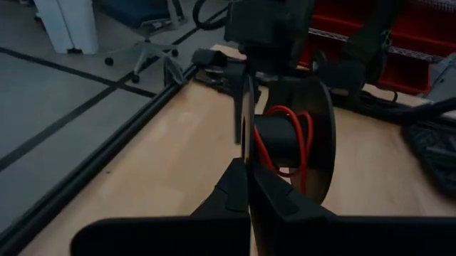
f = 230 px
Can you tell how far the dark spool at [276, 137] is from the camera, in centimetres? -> 12.9 centimetres
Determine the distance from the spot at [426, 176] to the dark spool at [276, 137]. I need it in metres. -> 0.438 metres
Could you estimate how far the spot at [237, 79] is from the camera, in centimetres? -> 24.7 centimetres
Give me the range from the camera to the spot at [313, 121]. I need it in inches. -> 5.1 inches
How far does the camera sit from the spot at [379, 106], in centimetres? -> 53.6 centimetres
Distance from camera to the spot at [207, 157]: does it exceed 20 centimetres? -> yep
